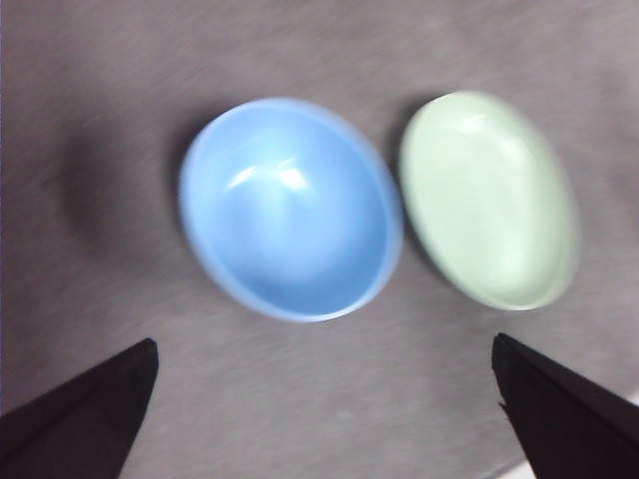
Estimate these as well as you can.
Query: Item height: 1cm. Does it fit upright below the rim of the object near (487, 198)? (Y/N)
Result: Y.
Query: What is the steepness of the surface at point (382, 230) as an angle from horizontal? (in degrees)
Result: 60 degrees.
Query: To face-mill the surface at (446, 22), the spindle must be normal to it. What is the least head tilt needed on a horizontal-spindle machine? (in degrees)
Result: 90 degrees.
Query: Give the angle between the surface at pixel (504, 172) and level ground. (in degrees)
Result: 7 degrees.
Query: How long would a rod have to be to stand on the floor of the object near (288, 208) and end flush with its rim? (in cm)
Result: 5cm.
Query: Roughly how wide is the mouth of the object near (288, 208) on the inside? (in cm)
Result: 13cm.
